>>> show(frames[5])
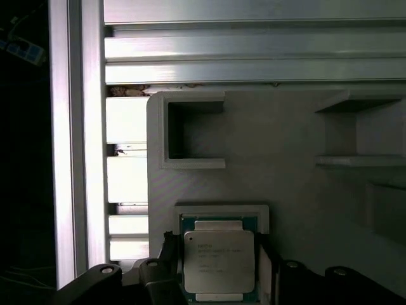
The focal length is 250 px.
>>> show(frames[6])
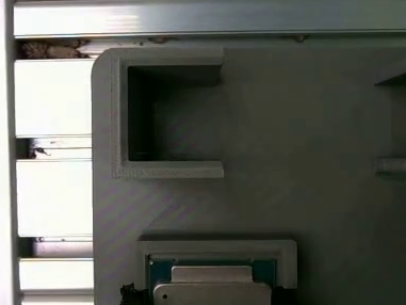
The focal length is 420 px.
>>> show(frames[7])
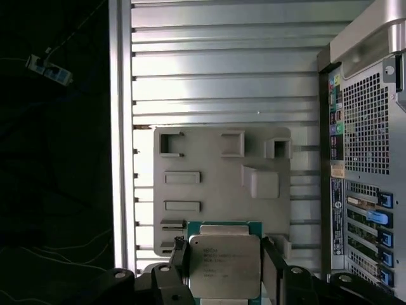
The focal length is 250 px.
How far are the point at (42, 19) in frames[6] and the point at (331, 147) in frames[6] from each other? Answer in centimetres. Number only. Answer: 12.4
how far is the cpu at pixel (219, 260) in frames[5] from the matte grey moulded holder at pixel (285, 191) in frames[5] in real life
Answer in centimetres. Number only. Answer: 6.0
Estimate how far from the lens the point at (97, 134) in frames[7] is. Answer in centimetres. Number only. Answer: 121.8
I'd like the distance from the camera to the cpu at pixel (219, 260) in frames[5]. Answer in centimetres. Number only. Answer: 15.0
